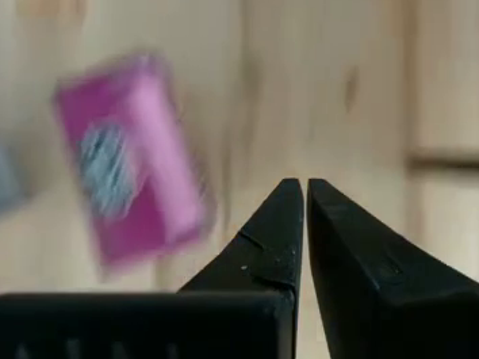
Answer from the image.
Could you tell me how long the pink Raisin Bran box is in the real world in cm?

7.0 cm

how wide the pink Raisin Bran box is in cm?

3.9 cm

